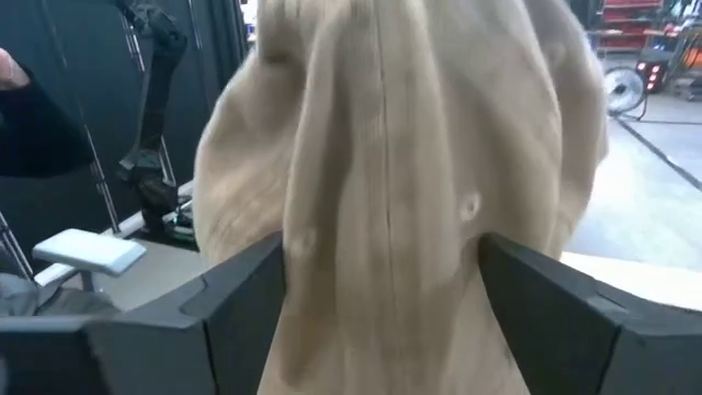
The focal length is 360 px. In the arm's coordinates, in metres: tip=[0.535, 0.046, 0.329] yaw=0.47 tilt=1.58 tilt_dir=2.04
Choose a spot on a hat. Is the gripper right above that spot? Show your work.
Hat: pixel (384, 165)
Where the gripper would land: (385, 255)
Gap right in the image: about -0.002 m
Gap up in the image: about -0.004 m
Image right, in the arm's axes = (cos(yaw), sin(yaw)) = (cos(0.47), sin(0.47)) = (0.892, 0.453)
Image up, in the arm's axes = (-sin(yaw), cos(yaw)) = (-0.453, 0.892)
Move = gap right * image right + gap up * image up = -0.002 * (0.892, 0.453) + (-0.004) * (-0.453, 0.892) = (0.000, -0.004) m
New position = tip + move = (0.535, 0.046) + (0.000, -0.004) = (0.535, 0.042) m
Length of the move = sqrt(0.000^2 + (-0.004)^2) = 0.004 m
Lined up (within 0.02 m)? 0.004 < 0.02, so yes
